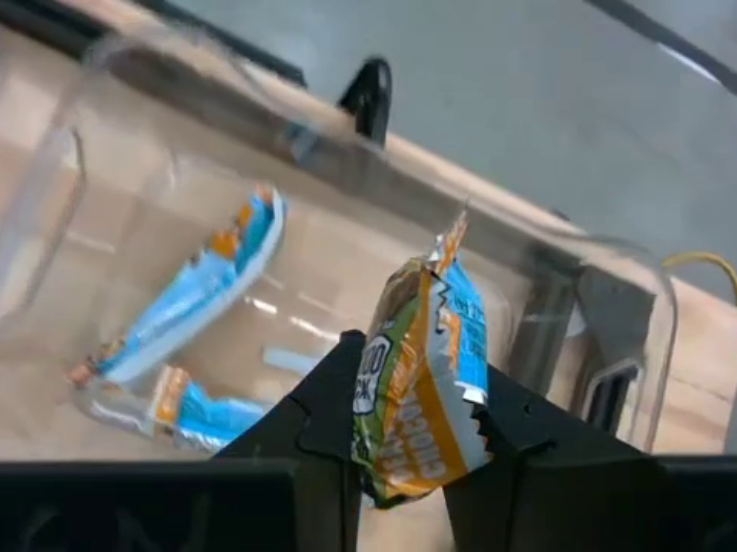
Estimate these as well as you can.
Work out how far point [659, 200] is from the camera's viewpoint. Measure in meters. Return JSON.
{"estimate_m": 1.475}
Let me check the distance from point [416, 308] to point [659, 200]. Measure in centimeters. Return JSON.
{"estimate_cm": 165.4}
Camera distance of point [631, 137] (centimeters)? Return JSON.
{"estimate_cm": 146.5}
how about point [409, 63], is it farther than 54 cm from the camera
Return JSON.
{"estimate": true}
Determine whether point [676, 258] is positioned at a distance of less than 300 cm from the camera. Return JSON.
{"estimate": true}
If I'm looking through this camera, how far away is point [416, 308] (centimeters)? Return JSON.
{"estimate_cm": 7.3}
